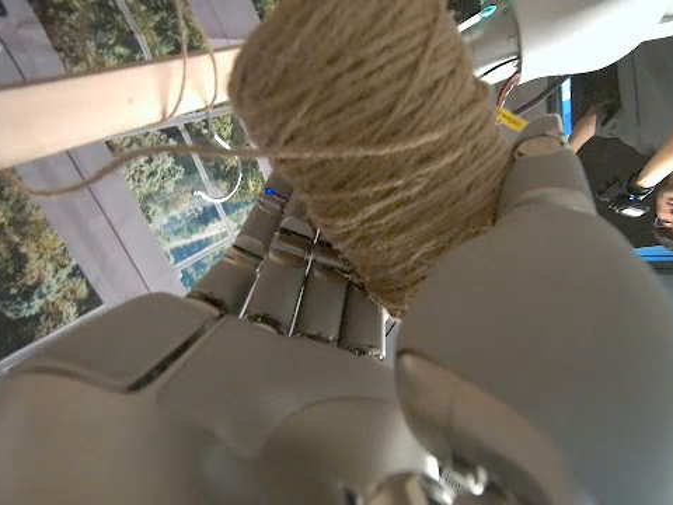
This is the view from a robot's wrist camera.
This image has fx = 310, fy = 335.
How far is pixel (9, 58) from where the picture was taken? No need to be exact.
Depth: 0.41 m.
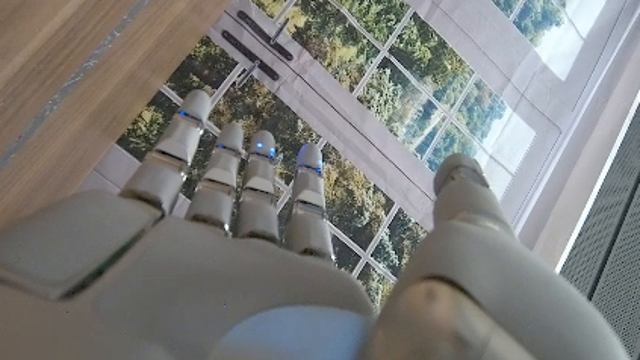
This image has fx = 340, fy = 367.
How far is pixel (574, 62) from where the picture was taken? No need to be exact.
Depth: 0.85 m.
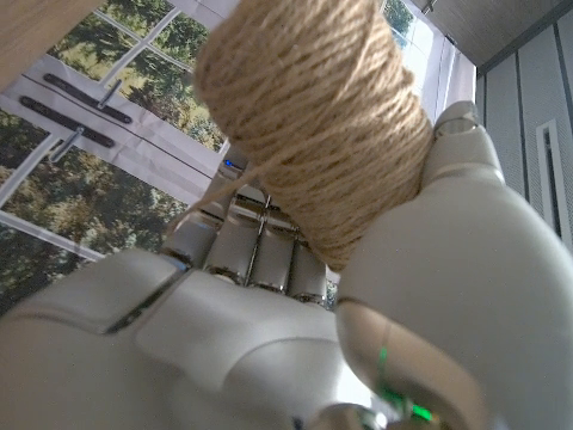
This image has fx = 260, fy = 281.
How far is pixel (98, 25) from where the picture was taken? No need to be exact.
Depth: 0.47 m.
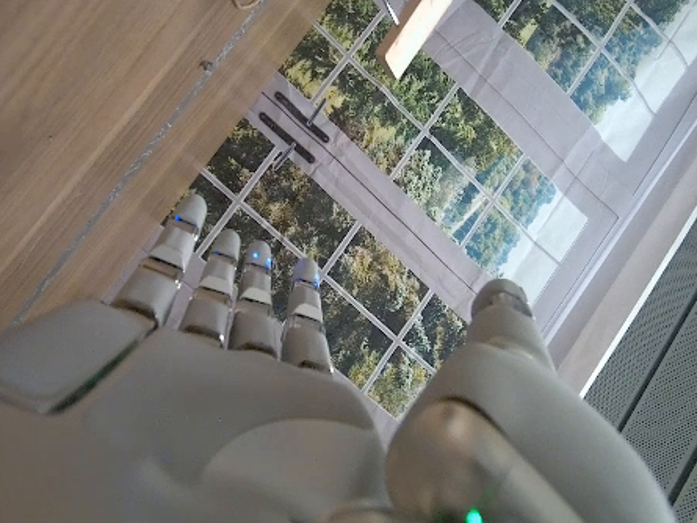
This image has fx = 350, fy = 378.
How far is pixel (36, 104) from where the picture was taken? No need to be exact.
Depth: 0.17 m.
